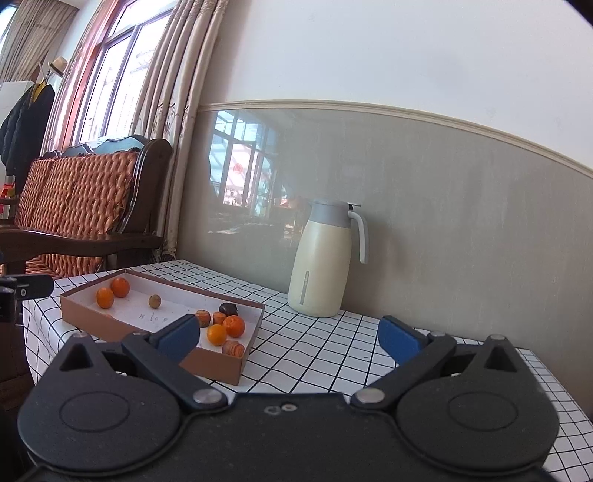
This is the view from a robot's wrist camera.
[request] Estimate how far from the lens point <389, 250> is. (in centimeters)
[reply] 69.8 centimeters
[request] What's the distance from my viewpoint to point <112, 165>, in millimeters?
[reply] 848 millimeters
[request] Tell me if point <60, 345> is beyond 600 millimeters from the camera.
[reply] no
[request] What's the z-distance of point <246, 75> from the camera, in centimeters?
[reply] 84.3 centimeters
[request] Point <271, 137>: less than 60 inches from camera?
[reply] yes
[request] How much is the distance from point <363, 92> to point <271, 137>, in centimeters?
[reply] 31.8 centimeters
